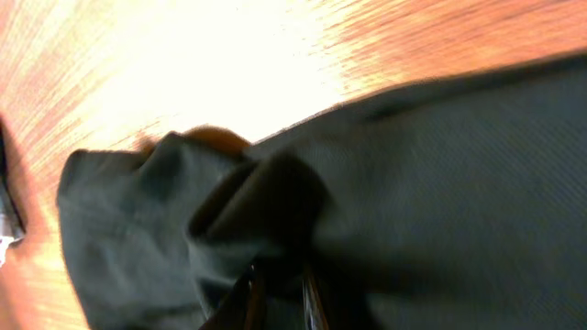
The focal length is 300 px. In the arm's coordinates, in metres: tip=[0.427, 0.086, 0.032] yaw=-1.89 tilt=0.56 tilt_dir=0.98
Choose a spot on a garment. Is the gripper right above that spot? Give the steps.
Garment: pixel (418, 189)
Where the gripper would land: (324, 237)
Offset right in the image ≈ 0.031 m
Offset up in the image ≈ 0.025 m
Image right, in the arm's axes = (cos(yaw), sin(yaw)) = (cos(-1.89), sin(-1.89)) = (-0.314, -0.949)
Image up, in the arm's axes = (-sin(yaw), cos(yaw)) = (0.949, -0.314)
Move = offset right · image right + offset up · image up = 0.031 · (-0.314, -0.949) + 0.025 · (0.949, -0.314) = (0.014, -0.037) m
Goal = tip + move = (0.427, 0.086) + (0.014, -0.037) = (0.441, 0.049) m
Length of the move = √(0.014² + (-0.037)²) = 0.040 m
Lined up (within 0.02 m)? 0.040 ≥ 0.02, so no
